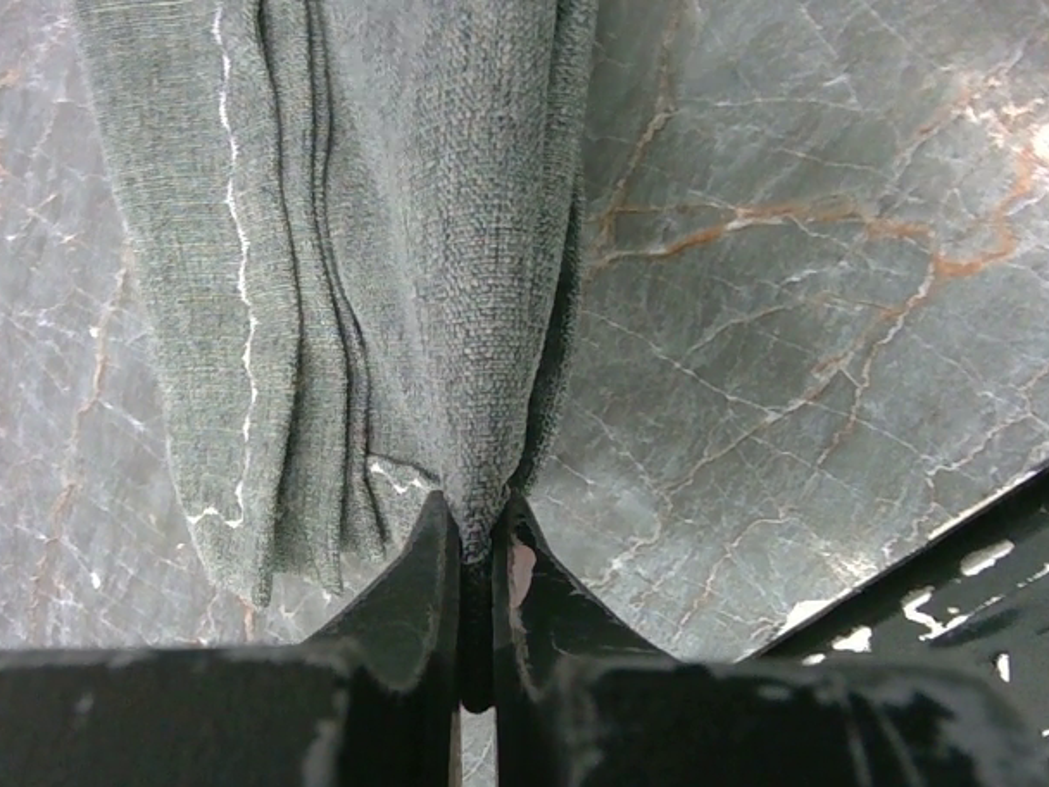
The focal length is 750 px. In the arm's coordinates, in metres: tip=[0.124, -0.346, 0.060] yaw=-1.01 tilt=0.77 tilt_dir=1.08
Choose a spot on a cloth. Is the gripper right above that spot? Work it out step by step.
Cloth: at (342, 133)
Spot straight below the gripper: (561, 450)
Error right in the picture ≈ -0.059 m
Error up in the picture ≈ 0.079 m
Picture right, in the arm's axes = (cos(yaw), sin(yaw)) = (cos(-1.01), sin(-1.01)) = (0.532, -0.847)
Picture up, in the arm's axes = (-sin(yaw), cos(yaw)) = (0.847, 0.532)
Move = error right · picture right + error up · picture up = -0.059 · (0.532, -0.847) + 0.079 · (0.847, 0.532) = (0.036, 0.092) m
New position = tip + move = (0.124, -0.346) + (0.036, 0.092) = (0.160, -0.254) m
Length of the move = √(0.036² + 0.092²) = 0.099 m
Lined up (within 0.02 m)? 0.099 ≥ 0.02, so no
